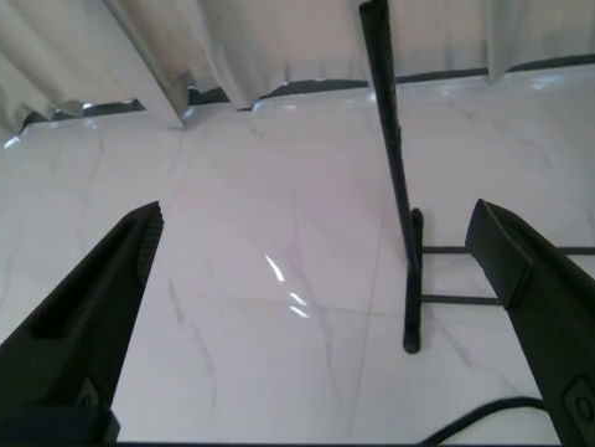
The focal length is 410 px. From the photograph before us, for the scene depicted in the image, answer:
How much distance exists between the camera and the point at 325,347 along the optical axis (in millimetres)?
1032

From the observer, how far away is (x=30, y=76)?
1.868 m

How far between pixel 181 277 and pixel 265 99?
834mm

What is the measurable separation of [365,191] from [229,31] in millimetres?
776

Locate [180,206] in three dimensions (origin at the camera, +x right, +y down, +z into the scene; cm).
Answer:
(-43.7, -6.2, 149.0)

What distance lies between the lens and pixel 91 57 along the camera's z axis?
1.688 metres

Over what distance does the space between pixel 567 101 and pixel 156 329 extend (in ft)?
4.747

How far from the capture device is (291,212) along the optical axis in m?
1.322

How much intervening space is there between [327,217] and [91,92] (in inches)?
54.54

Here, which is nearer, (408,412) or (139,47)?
(408,412)

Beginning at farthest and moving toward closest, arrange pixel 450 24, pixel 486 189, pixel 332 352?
pixel 450 24
pixel 486 189
pixel 332 352

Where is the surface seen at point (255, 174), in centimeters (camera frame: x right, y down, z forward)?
(-15.1, -17.8, 147.3)

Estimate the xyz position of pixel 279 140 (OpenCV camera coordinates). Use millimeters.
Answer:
(-68, -314, 1538)

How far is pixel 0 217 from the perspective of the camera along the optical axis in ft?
5.931

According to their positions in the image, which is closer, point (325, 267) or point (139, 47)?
point (325, 267)

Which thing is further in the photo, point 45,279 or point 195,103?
point 195,103

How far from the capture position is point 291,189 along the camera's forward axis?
1.379m

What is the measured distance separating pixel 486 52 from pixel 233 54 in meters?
0.891

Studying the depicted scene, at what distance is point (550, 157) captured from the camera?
3.828ft

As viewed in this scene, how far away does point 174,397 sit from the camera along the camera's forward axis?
3.476 ft

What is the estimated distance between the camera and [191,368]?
3.620ft

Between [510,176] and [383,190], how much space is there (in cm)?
35.6

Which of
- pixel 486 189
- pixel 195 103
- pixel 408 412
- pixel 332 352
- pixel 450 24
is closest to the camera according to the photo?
pixel 408 412
